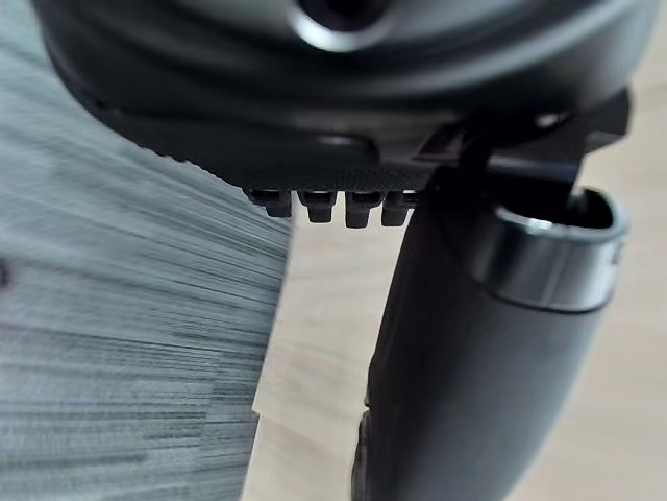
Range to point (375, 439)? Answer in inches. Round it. 3
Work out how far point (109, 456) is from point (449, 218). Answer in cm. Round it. 68
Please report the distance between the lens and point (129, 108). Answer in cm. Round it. 5
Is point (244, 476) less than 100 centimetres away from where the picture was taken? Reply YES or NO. YES
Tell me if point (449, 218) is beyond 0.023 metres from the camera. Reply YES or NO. YES
